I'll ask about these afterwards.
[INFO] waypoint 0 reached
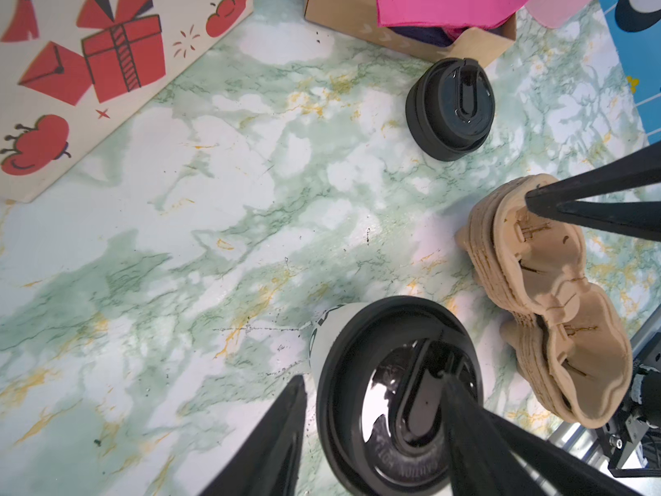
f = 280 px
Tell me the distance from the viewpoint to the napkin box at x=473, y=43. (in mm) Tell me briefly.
Estimated at 249 mm.

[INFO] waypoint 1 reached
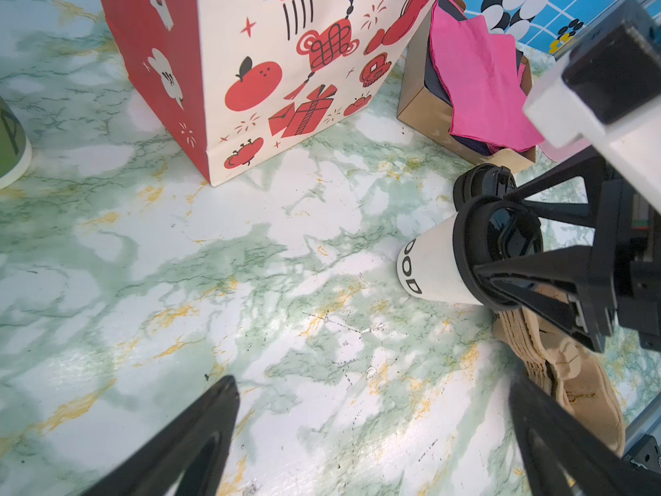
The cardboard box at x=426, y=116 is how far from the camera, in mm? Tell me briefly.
Maybe 332 mm.

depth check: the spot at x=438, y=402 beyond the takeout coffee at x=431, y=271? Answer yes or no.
yes

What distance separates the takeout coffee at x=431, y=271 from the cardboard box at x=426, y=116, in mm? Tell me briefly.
Close to 203 mm.

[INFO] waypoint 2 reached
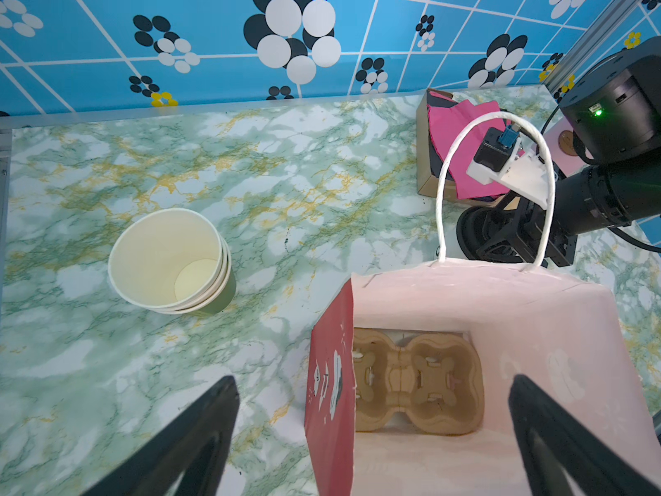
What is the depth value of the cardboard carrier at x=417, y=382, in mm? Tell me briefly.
Somewhere near 358 mm.

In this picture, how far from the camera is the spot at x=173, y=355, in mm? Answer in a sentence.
The depth is 383 mm.

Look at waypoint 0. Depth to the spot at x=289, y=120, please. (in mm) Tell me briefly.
242 mm from the camera.

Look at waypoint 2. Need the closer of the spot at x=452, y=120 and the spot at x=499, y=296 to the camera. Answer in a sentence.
That would be the spot at x=499, y=296.

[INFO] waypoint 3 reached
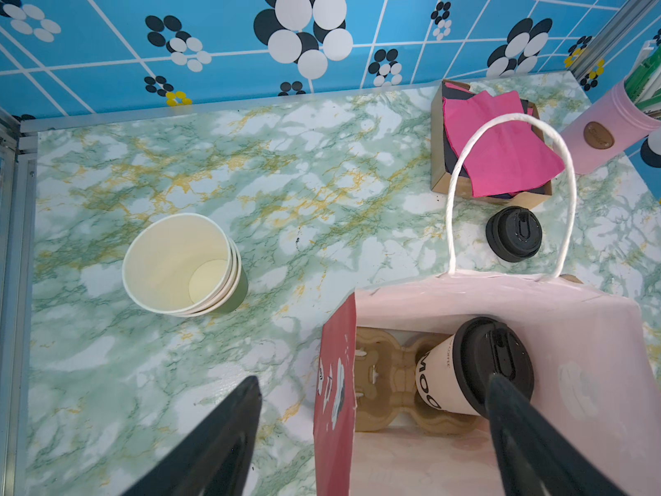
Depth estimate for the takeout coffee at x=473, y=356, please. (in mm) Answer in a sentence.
I'd say 246 mm.

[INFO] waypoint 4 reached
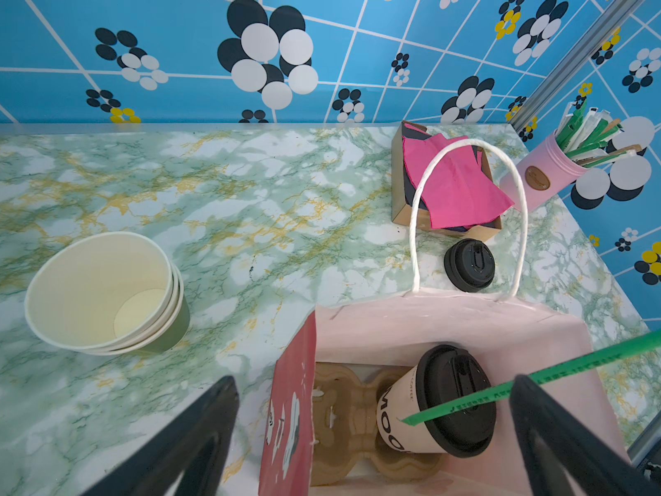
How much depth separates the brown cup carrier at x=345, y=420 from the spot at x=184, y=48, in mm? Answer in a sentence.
The spot at x=184, y=48 sits 87 mm further back.

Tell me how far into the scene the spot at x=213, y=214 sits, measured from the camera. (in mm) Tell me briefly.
447 mm or so.

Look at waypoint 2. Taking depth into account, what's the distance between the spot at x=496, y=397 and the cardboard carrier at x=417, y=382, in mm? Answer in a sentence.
I'd say 93 mm.

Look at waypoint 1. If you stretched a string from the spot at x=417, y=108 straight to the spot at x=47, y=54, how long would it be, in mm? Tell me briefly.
Roughly 338 mm in a straight line.

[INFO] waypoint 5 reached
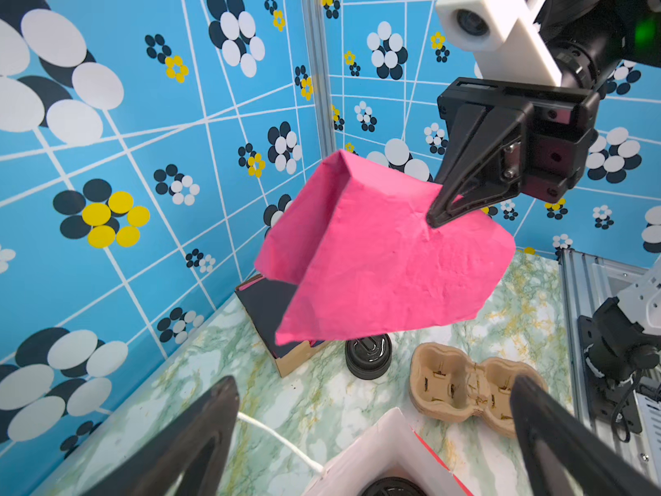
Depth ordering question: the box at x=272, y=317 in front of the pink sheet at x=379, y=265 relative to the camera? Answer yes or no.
no

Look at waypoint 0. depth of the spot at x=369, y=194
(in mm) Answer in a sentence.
That's 257 mm.

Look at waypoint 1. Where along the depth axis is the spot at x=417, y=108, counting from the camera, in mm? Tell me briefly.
327 mm from the camera.

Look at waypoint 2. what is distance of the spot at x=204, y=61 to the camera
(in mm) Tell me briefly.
469 mm or so.

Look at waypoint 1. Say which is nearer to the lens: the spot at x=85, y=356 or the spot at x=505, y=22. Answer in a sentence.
It looks like the spot at x=85, y=356 is nearer.

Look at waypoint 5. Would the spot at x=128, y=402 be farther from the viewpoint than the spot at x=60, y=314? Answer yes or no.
yes

